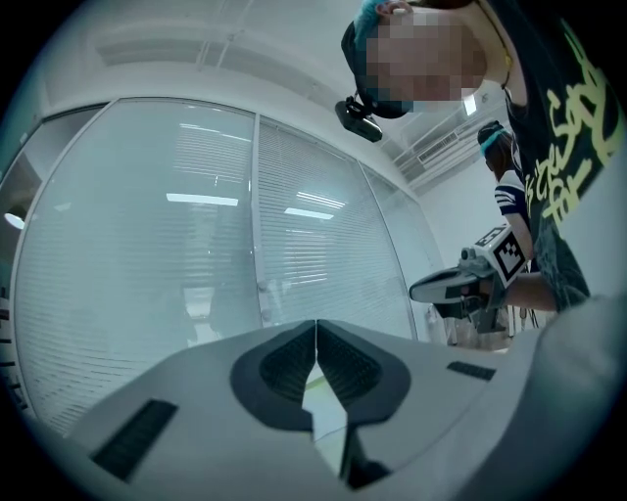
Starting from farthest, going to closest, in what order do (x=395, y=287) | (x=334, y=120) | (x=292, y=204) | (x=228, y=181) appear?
1. (x=334, y=120)
2. (x=395, y=287)
3. (x=292, y=204)
4. (x=228, y=181)

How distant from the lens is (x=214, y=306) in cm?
41.1

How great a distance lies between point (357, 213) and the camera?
1.083 metres

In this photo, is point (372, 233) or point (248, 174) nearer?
point (248, 174)

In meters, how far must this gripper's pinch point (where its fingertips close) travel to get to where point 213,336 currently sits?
0.481

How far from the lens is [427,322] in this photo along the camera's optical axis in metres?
1.182

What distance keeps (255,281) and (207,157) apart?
64.2cm

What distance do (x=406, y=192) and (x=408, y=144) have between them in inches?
53.15

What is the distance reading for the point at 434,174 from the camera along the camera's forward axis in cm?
268.3

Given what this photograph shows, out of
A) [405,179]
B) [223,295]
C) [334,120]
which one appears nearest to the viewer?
[223,295]

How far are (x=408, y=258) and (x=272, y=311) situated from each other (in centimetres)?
141.1

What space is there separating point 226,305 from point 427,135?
4301mm

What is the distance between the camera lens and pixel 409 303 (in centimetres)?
109.8

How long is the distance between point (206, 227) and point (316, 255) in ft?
1.637

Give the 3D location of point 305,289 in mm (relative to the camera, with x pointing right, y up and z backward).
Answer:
(-41, -180, -627)

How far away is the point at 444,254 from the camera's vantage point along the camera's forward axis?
2.654 meters

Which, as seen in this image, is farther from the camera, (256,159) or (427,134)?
(427,134)

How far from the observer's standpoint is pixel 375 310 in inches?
32.66

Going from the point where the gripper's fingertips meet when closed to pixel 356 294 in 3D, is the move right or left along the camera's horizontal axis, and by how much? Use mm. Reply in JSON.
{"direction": "right", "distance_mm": 221}

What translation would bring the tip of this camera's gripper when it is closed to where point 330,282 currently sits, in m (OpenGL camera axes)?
(0.071, -0.117, -0.606)

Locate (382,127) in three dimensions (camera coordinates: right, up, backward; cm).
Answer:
(134.1, 238.7, -229.2)

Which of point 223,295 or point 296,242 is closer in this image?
point 223,295

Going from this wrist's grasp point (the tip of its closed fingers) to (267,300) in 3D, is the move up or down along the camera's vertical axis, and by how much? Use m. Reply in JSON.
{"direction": "down", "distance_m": 0.146}

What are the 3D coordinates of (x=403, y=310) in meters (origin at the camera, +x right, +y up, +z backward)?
(0.697, -0.497, -1.013)

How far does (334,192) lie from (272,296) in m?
0.817

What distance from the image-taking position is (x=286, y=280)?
0.594 m

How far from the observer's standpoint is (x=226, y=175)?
591 mm
